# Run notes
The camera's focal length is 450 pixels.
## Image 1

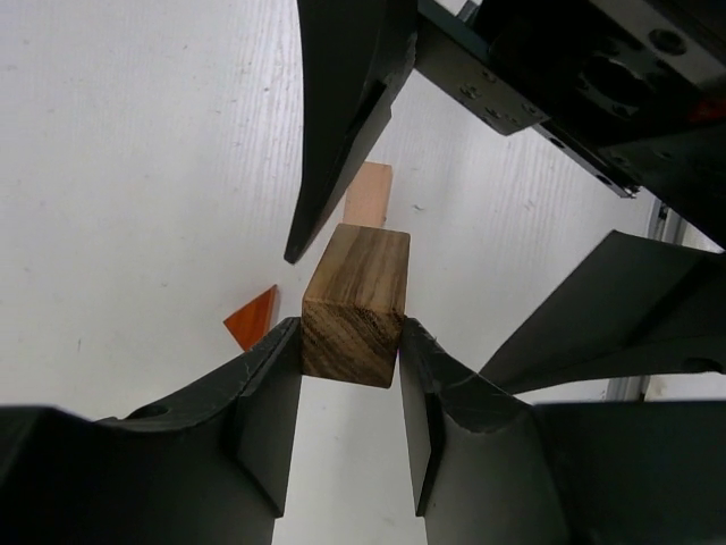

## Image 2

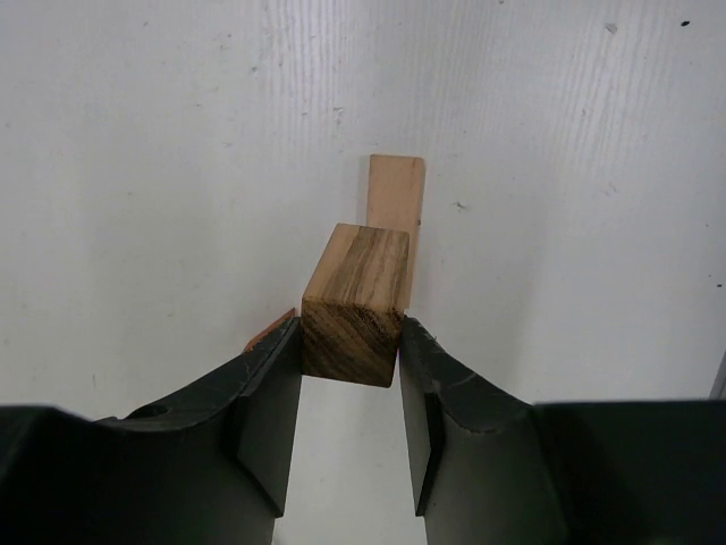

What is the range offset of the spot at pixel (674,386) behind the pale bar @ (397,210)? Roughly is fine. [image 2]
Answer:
0.04 meters
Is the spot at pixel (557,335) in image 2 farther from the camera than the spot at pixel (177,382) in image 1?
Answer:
nope
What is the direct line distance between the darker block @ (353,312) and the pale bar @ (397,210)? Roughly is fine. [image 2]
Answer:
0.13 meters
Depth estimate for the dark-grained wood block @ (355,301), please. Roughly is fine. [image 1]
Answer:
0.13 meters
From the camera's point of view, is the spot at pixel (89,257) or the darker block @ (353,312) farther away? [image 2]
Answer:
the spot at pixel (89,257)
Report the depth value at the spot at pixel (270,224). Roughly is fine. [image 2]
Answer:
0.27 meters
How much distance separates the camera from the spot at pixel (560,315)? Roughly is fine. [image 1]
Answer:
0.15 meters
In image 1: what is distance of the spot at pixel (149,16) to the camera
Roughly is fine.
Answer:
0.31 meters
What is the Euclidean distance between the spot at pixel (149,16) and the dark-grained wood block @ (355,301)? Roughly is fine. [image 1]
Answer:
0.30 meters
